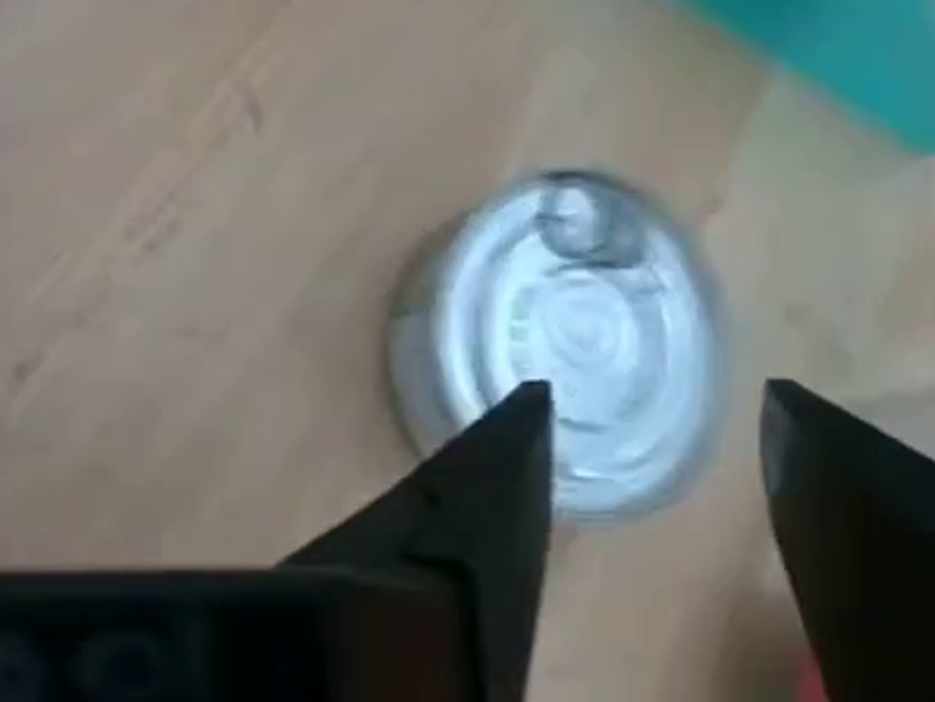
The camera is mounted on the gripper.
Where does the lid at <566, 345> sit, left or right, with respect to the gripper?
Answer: The lid at <566, 345>? left.
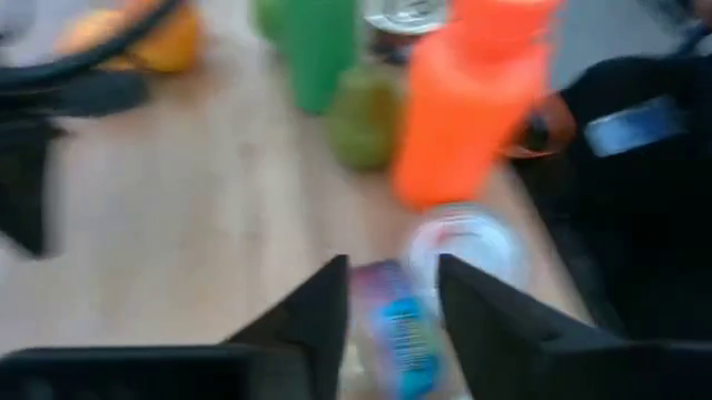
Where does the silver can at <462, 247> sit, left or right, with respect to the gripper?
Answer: The silver can at <462, 247>? right.
